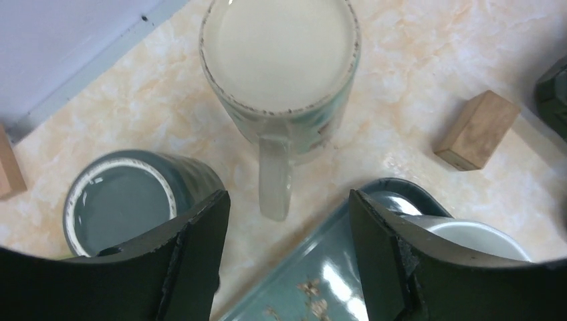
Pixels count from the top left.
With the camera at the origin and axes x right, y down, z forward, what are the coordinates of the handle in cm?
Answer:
(-0.8, -0.9, 16.1)
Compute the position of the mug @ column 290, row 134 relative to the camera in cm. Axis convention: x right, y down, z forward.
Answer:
(0.1, -1.4, 15.1)
